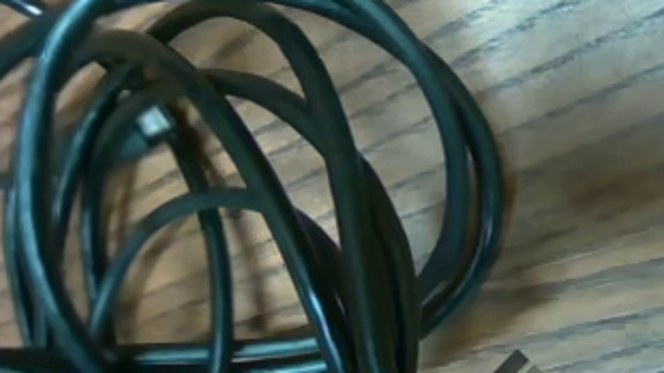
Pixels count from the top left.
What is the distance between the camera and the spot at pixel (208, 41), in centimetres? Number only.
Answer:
15.7
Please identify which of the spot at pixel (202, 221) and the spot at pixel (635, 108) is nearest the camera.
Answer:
spot at pixel (635, 108)
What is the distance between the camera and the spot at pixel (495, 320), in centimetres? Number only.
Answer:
14.0
